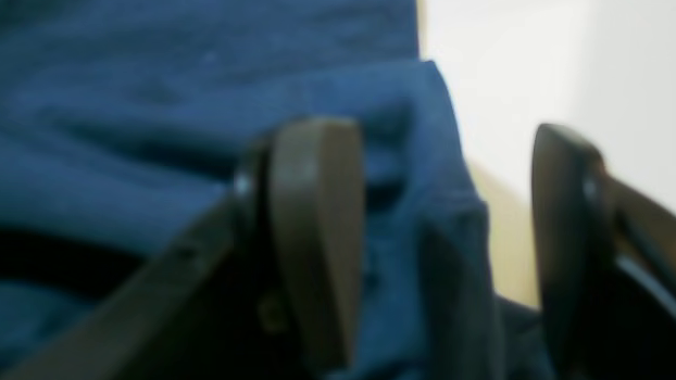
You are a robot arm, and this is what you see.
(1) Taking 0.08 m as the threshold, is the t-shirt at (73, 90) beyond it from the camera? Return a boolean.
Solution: True
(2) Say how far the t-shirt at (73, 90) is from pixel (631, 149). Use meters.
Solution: Approx. 0.169 m
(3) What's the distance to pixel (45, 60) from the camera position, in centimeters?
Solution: Approx. 19.1 cm
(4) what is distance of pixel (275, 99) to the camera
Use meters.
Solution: Approx. 0.177 m
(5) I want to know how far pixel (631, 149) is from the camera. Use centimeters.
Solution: Approx. 18.0 cm
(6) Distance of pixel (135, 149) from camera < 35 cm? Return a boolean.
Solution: True
